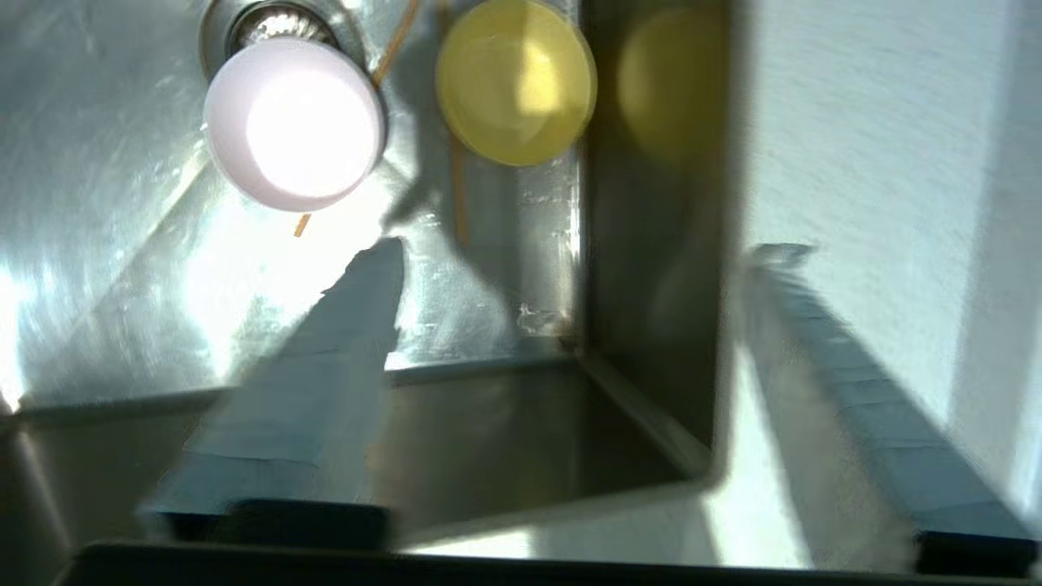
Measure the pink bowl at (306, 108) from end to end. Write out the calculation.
Physical span ~ 12.4 cm
Endpoints: (232, 183), (353, 62)
Apparent span = sqrt((353 - 232)**2 + (183 - 62)**2) = 171 px
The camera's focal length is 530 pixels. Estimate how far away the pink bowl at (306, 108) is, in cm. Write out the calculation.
Depth = focal length * physical span / apparent span = 530 * 12.4 / 171 = 38.4 cm
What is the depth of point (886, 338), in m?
0.312
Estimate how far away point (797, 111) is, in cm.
27.7
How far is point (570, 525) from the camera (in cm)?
28.9
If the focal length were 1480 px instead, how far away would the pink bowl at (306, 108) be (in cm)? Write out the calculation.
Depth = focal length * physical span / apparent span = 1480 * 12.4 / 171 = 107.3 cm
